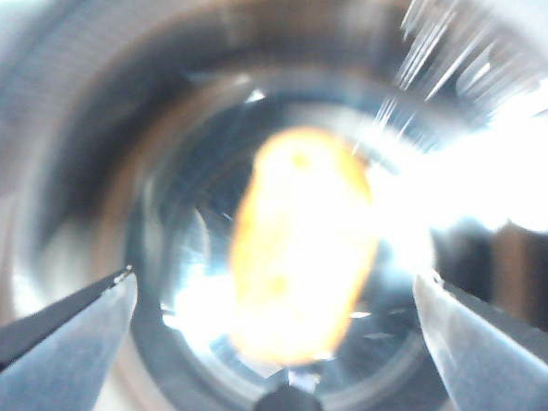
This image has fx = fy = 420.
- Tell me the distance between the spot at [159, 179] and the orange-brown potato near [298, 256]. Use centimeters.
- roughly 8.9 cm
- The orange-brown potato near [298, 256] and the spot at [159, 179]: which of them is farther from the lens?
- the spot at [159, 179]
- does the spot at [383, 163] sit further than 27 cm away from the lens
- no
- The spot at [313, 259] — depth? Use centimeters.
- roughly 15.6 cm
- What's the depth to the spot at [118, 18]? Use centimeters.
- roughly 17.3 cm
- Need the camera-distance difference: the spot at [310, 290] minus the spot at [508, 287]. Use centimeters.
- roughly -2.9 cm
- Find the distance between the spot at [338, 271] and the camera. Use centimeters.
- roughly 15.5 cm
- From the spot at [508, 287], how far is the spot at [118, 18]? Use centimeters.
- roughly 20.2 cm
